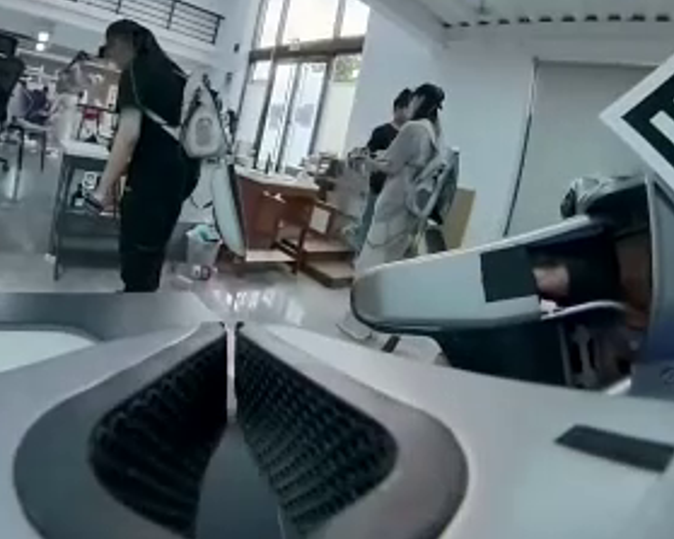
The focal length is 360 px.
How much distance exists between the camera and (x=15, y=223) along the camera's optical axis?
5.467ft

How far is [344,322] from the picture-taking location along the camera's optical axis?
2547mm

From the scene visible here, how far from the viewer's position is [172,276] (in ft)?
7.47

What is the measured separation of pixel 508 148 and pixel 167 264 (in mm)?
3530

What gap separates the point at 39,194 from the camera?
2006 mm

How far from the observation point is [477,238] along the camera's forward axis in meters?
4.15

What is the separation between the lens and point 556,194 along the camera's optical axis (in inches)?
148.87

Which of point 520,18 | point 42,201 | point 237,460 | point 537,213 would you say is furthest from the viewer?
point 537,213

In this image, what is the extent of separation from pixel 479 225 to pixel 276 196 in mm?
2503

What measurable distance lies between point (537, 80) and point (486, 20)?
2.777 ft

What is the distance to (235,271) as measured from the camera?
9.001 feet

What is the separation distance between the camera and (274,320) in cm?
226.8

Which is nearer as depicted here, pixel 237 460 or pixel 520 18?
pixel 237 460

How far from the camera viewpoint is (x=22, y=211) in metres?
1.68

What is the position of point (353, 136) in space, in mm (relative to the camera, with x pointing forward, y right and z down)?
(4728, 280, -1724)

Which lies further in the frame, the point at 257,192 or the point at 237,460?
the point at 257,192

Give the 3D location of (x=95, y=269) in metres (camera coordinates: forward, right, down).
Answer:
(2.026, -1.490, 0.085)

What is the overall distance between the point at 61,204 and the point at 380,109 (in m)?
3.90

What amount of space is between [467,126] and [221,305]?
3.31 metres

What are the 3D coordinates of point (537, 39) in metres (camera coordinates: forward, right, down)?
(3.247, 2.219, -2.124)

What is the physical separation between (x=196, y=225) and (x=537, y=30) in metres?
3.83

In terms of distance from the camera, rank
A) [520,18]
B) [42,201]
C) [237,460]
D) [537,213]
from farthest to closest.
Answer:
[537,213] → [520,18] → [42,201] → [237,460]
